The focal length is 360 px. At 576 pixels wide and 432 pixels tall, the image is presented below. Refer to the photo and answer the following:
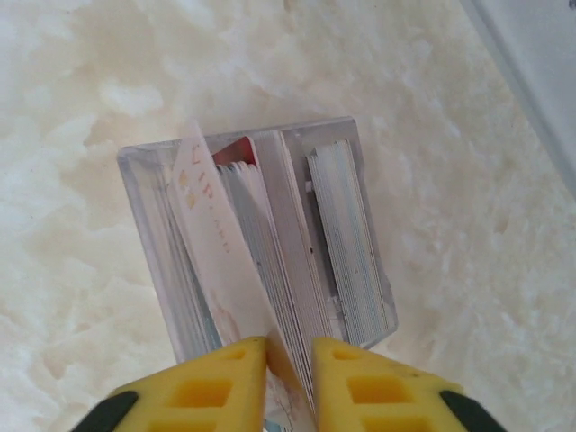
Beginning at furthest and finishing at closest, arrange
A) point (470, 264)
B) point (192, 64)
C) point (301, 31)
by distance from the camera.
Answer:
point (470, 264) → point (301, 31) → point (192, 64)

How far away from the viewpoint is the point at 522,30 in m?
0.269

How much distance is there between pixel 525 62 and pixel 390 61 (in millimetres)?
136

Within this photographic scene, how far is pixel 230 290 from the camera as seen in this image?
113 millimetres

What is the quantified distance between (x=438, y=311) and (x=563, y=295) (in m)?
0.149

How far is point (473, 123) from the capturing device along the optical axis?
10.15 inches

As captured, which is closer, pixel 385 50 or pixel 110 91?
pixel 110 91

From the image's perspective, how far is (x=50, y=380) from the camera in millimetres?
151

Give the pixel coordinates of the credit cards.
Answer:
[306, 243]

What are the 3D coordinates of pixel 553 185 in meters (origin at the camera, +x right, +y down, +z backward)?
(0.226, -0.029, -0.298)

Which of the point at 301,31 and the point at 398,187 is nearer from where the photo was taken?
the point at 301,31

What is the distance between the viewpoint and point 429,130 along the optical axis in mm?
239

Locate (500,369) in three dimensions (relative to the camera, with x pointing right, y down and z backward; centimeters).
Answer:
(16.4, 11.6, -27.1)

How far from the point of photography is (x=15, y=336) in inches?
5.73

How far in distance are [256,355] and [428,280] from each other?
0.191 m

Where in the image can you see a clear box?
(135, 175)

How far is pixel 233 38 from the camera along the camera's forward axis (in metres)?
0.183

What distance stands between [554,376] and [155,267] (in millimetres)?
339

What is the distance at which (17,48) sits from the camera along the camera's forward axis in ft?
0.478
